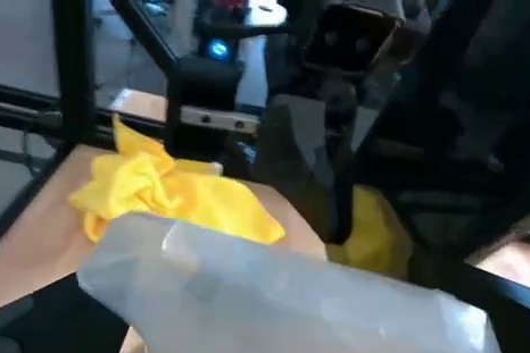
Compared with the fingertips, the cloth located at (149, 182) sits off to the side by 114 millimetres to the left.
The forward offset of the cloth located at (149, 182) from the gripper's fingertips along the tool axis is 271 millimetres.
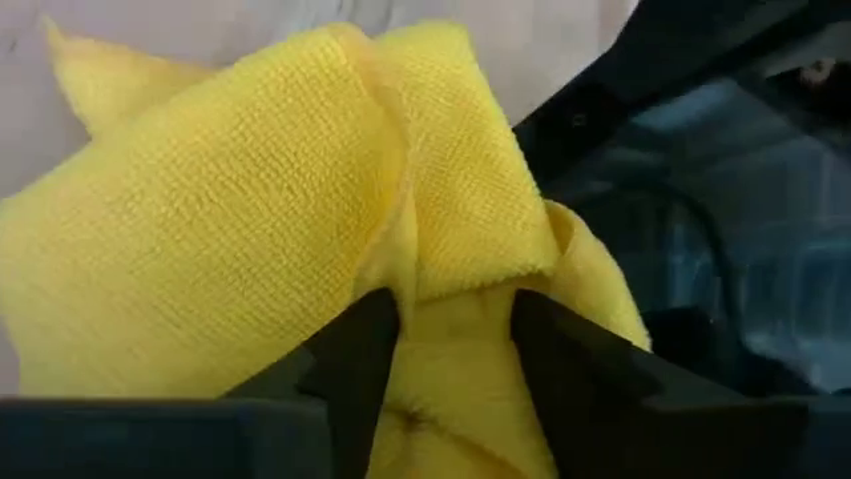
Compared with the fingertips, the cloth located at (287, 181) sits off to the side by 39 millimetres to the left.
